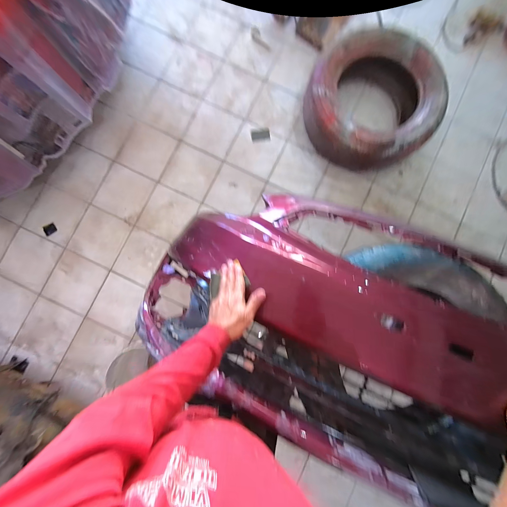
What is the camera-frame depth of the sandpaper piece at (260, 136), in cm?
140.5
